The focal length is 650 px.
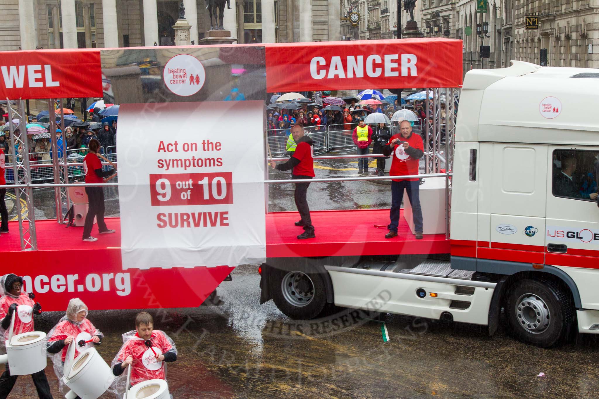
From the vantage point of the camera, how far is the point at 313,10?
6444 cm

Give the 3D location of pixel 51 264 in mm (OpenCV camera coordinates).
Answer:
(-3298, 868, 8680)

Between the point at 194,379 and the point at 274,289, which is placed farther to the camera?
the point at 274,289

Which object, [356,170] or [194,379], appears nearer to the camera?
[194,379]

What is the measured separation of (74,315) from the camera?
6316mm

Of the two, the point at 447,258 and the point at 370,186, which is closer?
the point at 447,258

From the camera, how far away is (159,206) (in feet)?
27.9

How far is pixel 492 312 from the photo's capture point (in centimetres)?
803

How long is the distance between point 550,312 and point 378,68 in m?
3.72

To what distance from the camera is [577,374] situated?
7.24m

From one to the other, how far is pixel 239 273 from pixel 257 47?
4.69m

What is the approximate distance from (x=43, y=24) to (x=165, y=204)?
6429 centimetres

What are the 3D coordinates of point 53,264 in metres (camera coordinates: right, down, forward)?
(-3.27, 0.86, 8.67)

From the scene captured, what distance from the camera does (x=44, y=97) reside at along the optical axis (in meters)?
8.34

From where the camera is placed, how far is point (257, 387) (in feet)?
23.4

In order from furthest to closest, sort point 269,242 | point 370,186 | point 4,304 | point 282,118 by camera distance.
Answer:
point 282,118 → point 370,186 → point 269,242 → point 4,304

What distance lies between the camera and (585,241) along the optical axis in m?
7.51

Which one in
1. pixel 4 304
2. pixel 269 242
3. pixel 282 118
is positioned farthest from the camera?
pixel 282 118

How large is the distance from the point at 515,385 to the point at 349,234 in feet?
10.3

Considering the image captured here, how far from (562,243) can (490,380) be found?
1.84 m

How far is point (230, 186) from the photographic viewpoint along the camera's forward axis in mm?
8523

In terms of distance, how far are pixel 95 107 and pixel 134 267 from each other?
82.9 ft

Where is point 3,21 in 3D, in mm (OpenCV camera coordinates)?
(-28596, -17155, 62938)
